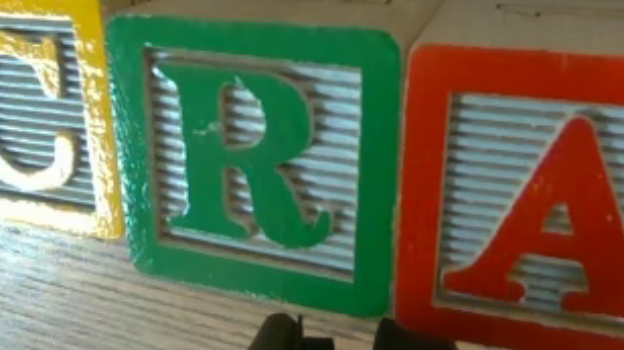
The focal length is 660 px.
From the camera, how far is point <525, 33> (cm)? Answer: That's 6.0 cm.
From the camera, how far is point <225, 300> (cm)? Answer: That's 11.6 cm.
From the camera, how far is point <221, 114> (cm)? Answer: That's 6.5 cm.
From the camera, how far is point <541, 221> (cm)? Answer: That's 6.0 cm.
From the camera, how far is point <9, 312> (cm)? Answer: That's 13.5 cm.
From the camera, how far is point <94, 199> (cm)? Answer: That's 7.6 cm.
